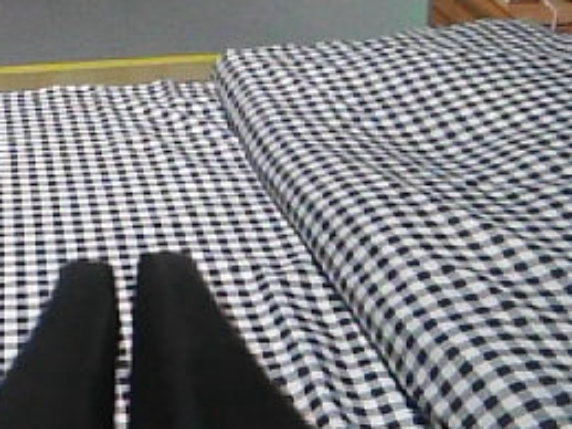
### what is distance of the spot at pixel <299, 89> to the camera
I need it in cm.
That's 134.6 cm.

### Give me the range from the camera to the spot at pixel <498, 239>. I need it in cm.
About 99.2 cm from the camera.

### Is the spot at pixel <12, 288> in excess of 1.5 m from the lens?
no

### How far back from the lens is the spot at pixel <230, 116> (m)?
That's 1.382 m.

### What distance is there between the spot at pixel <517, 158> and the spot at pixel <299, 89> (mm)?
298 mm or so.

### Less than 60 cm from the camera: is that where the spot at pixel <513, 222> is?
no

